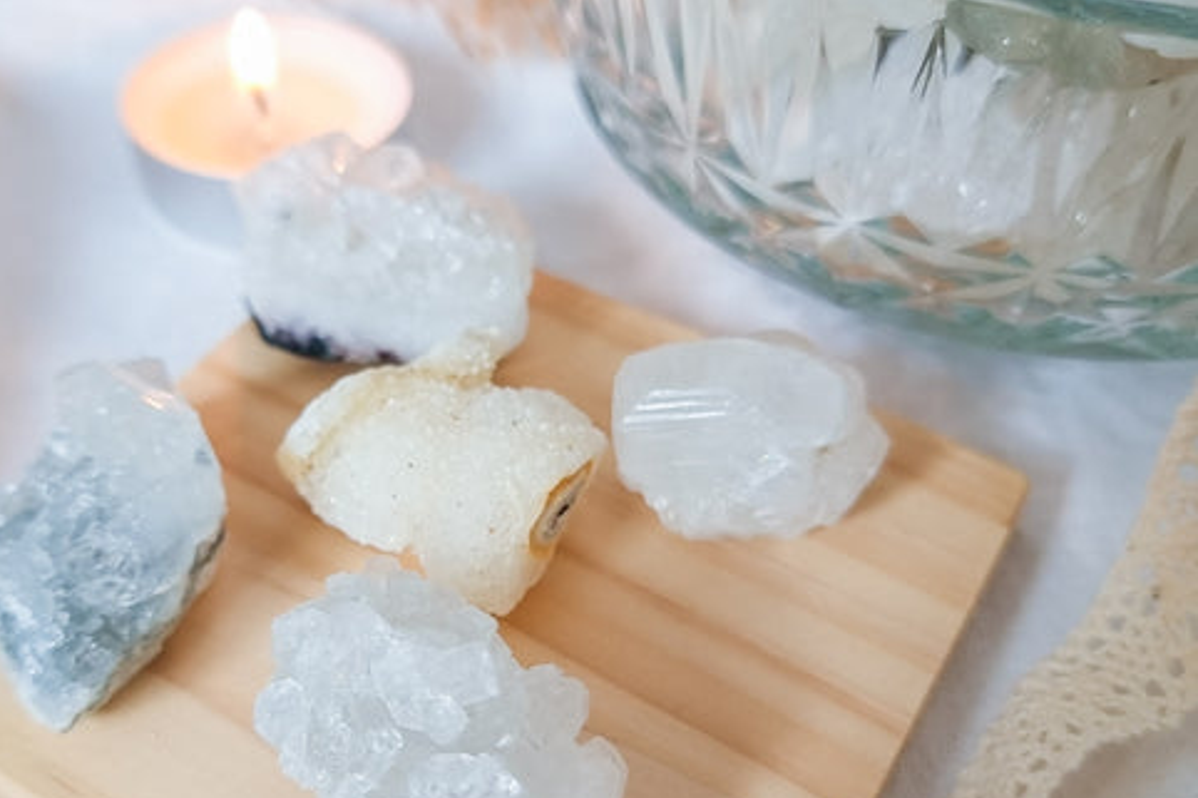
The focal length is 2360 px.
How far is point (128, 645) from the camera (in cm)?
24.9
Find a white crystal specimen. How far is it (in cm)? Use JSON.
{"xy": [441, 754], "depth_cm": 23.4}
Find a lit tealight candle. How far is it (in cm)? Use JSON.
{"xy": [254, 105], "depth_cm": 32.8}
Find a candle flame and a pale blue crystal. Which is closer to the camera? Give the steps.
Candle flame: pixel (252, 53), depth ~ 32.7 cm
Pale blue crystal: pixel (88, 540), depth ~ 25.3 cm
Comparison: 25.3 < 32.7
Closer: pale blue crystal
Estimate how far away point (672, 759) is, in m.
0.250
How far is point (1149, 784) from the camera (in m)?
0.256
